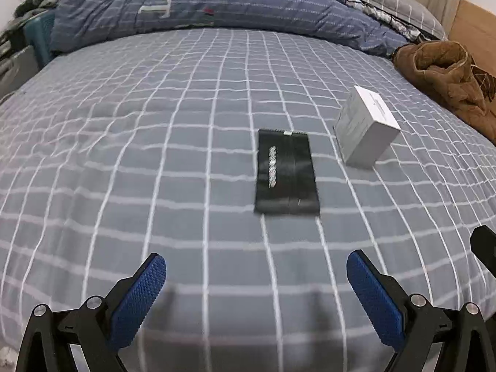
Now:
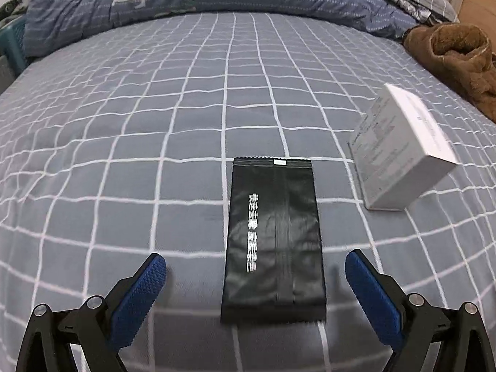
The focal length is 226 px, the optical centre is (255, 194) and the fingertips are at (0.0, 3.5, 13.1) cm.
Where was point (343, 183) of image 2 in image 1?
[329, 147]
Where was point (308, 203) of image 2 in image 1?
[306, 154]
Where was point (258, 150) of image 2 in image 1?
[273, 126]
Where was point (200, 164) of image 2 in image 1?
[236, 131]
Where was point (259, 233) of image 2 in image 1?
[276, 167]
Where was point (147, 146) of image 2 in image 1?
[198, 119]
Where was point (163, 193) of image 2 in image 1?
[213, 145]
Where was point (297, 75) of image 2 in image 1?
[299, 83]
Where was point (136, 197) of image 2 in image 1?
[194, 146]
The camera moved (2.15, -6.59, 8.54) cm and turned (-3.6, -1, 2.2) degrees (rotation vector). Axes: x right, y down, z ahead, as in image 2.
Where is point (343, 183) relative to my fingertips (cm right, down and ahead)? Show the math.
In image 1: (329, 147)
Lens distortion: small
Without the rotation = (329, 147) rotated by (3.6, 1, -2.2) degrees = (332, 129)
Parallax in y = 129 - 183 = -54 px
Pixels from centre = 129 - 194 = -65 px
Depth = (focal length * move down - pixels from centre * move ahead) / parallax = (226 * (-6.59) - (-65) * 8.54) / (-54) = (-1489.34 - (-555.1)) / (-54) = -934.24 / (-54) = 17.3 cm
Right of the camera ≈ 7.2 cm
Down from the camera ≈ -0.9 cm
From the fingertips = (right, down, depth) - fingertips = (7.2, -0.9, 17.3) - (0.0, 3.5, 13.1) = (7.2, -4.4, 4.2) cm
Is that point where the fingertips would close? no
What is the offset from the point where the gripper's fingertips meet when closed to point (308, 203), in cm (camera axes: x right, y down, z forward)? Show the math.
In image 1: (306, 154)
Lens distortion: small
Without the rotation = (306, 154) rotated by (3.6, 1, -2.2) degrees = (309, 137)
Parallax in y = 137 - 203 = -66 px
Pixels from centre = 137 - 194 = -57 px
Depth = (focal length * move down - pixels from centre * move ahead) / parallax = (226 * (-6.59) - (-57) * 8.54) / (-66) = (-1489.34 - (-486.78)) / (-66) = -1002.56 / (-66) = 15.2 cm
Right of the camera = (x - centre x) * depth / focal length = (308 - 255) * 15.2 / 226 = 3.6 cm
Down from the camera = (y - centre y) * depth / focal length = (203 - 194) * 15.2 / 226 = 0.6 cm
From the fingertips = (right, down, depth) - fingertips = (3.6, 0.6, 15.2) - (0.0, 3.5, 13.1) = (3.6, -2.9, 2.1) cm
Is that point where the fingertips would close? no
